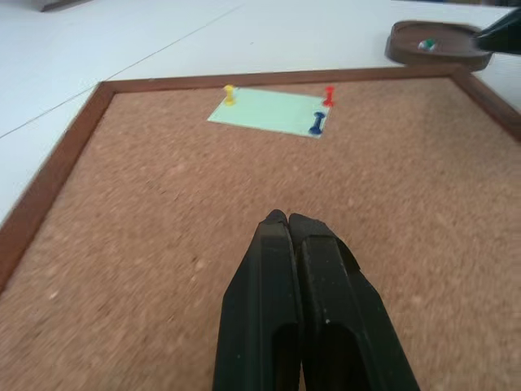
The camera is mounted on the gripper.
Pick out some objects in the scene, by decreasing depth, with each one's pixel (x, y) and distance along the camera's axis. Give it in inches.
- brown wooden tray: [454, 29]; 12.7 in
- green push pin: [429, 45]; 11.5 in
- yellow push pin: [229, 100]; 9.1 in
- red push pin: [329, 102]; 8.8 in
- light green paper: [271, 111]; 8.7 in
- blue push pin: [315, 129]; 7.9 in
- cork board: [129, 240]; 5.7 in

